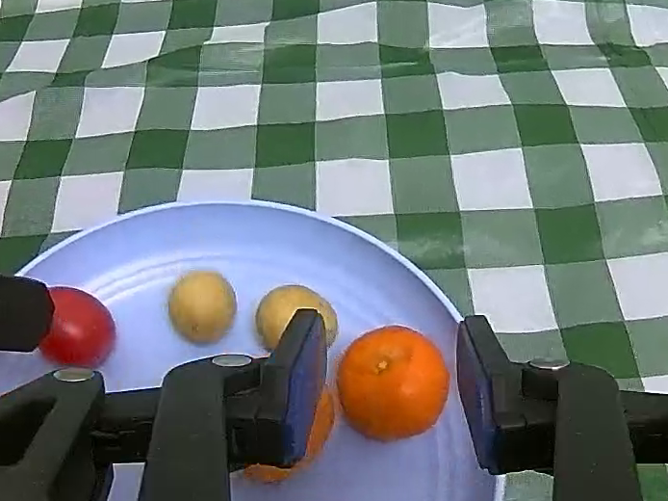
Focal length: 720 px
**Question:** Is the small yellow fruit at column 203, row 304 closer to the image's right edge than to its left edge?
[A] yes [B] no
**Answer:** [B]

**Question:** Reading across the image the way English is read, which one comes earlier, the red tomato-like fruit at column 80, row 339 or the small yellow fruit at column 203, row 304?
[A] the small yellow fruit [B] the red tomato-like fruit
**Answer:** [B]

**Question:** Someone sees this photo reflected in a mirror. Which half, right or left, should they look at to find the red tomato-like fruit at column 80, row 339?
[A] left [B] right
**Answer:** [B]

